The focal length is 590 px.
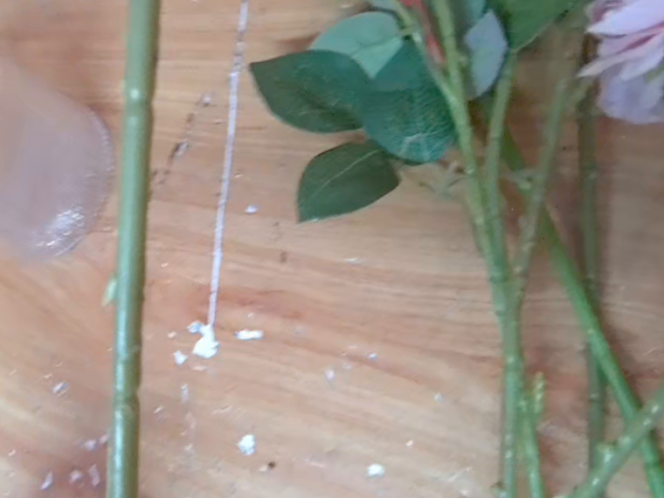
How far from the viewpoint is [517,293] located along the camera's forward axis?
0.725 ft

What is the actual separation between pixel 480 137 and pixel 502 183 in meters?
0.02

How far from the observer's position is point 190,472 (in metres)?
0.25

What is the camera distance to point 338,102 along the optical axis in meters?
0.25

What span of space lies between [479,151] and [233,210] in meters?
0.10

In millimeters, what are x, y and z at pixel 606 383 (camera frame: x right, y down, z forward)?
(82, 42, 234)

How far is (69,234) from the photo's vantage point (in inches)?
10.96

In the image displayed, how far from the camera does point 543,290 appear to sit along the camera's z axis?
0.797 feet

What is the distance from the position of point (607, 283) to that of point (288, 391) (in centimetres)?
11.3

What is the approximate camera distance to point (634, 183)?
24.4cm

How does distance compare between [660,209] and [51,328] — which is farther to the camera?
[51,328]

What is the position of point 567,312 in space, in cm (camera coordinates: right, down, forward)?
(7.3, 2.1, 24.1)

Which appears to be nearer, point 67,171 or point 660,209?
point 660,209

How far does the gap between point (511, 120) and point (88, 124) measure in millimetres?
185

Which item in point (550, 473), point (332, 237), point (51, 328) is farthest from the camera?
point (51, 328)

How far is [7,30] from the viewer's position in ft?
1.07

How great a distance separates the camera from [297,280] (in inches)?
10.23

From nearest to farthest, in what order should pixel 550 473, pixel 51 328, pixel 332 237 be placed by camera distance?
1. pixel 550 473
2. pixel 332 237
3. pixel 51 328

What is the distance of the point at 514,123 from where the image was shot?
253 millimetres

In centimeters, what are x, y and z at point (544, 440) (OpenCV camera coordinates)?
(6.5, 6.1, 23.3)

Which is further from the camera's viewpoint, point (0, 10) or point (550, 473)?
point (0, 10)

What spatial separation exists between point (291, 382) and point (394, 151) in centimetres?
9.4

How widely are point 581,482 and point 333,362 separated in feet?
0.27
